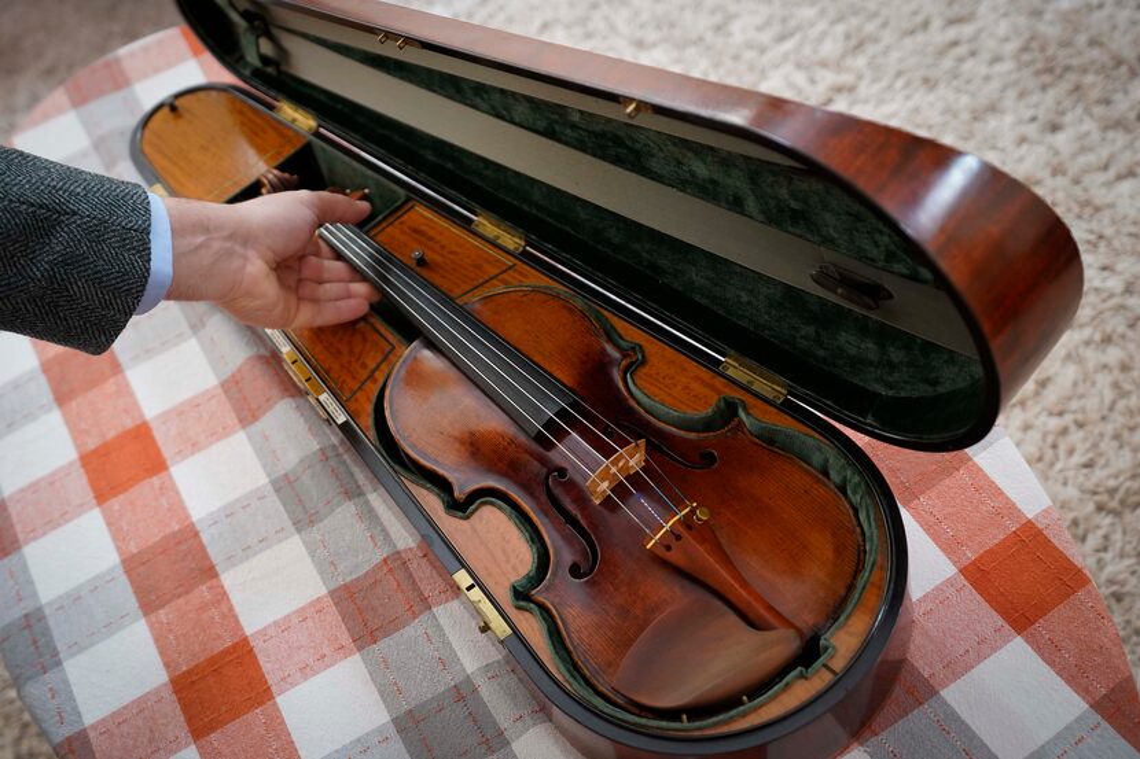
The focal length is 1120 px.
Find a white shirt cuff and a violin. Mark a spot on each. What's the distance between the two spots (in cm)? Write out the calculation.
White shirt cuff: pixel (158, 257), depth ≈ 74.0 cm
Violin: pixel (617, 496), depth ≈ 70.1 cm
Difference in the image plane ≈ 33.8 cm
Depth difference = 74.0 - 70.1 = 3.9 cm
Straight-line distance = sqrt(difference in the image plane^2 + depth difference^2) = sqrt(33.8^2 + 3.9^2) = 34.0 cm
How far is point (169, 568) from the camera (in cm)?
85.5
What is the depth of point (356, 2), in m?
0.793
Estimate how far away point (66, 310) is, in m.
0.709
